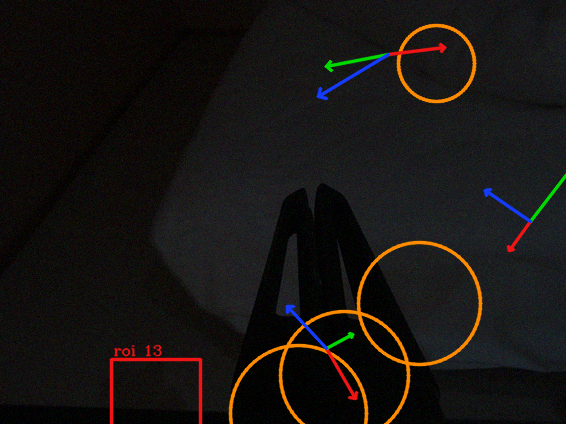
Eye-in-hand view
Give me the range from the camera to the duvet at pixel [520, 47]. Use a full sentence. Measured from the camera, the duvet at pixel [520, 47] is 572 millimetres away.
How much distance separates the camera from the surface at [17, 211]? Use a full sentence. The z-distance from the camera to the surface at [17, 211] is 1173 millimetres.
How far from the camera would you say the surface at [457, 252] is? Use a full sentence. The distance between the lens and the surface at [457, 252] is 488 millimetres.
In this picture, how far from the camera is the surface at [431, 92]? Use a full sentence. The surface at [431, 92] is at a depth of 694 millimetres.
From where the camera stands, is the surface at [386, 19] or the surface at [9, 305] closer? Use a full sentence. Looking at the surface at [386, 19] and the surface at [9, 305], the camera sits closer to the surface at [386, 19].
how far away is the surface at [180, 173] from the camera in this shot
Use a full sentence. The surface at [180, 173] sits 570 millimetres from the camera.
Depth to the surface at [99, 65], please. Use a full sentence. The camera depth at the surface at [99, 65] is 1553 millimetres.
